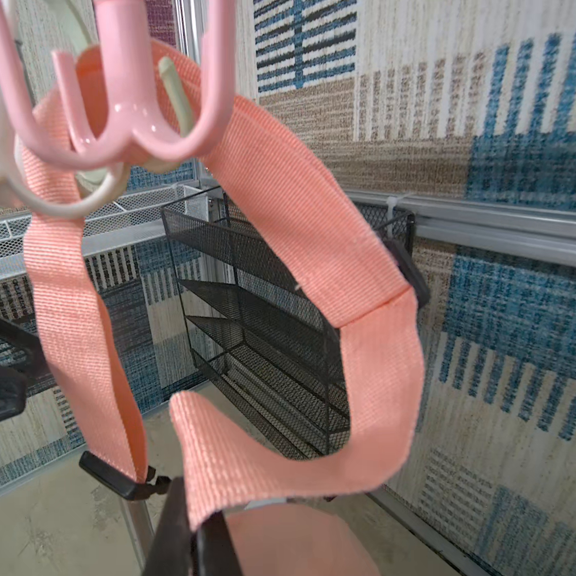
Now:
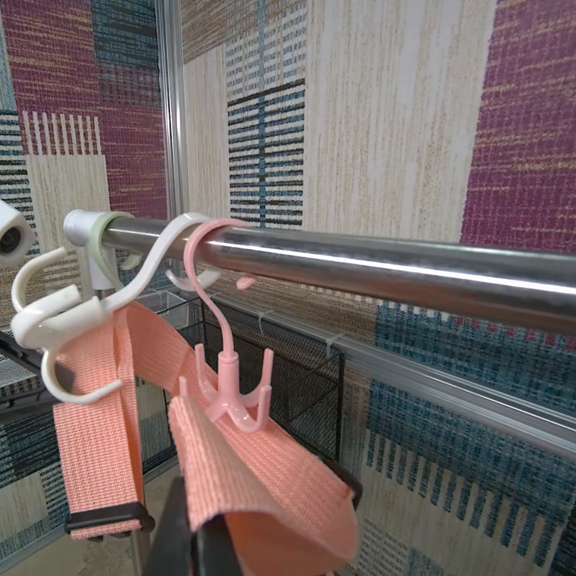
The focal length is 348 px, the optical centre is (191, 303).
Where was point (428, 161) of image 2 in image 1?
out of view
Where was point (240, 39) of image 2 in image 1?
out of view
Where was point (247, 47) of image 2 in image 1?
out of view
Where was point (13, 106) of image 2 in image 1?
out of view
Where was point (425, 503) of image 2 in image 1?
[528, 428]
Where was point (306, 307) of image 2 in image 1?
[359, 169]
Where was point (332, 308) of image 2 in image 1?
[398, 161]
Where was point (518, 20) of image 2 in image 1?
out of view
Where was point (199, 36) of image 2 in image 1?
out of view
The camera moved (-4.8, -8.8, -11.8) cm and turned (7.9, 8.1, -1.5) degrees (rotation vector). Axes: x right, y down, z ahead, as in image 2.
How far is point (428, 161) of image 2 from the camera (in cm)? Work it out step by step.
Match in image 1: out of view, so can't triangulate
Depth: about 38.0 cm
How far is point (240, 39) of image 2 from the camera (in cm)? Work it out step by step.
Match in image 1: out of view, so can't triangulate
Depth: about 54.0 cm
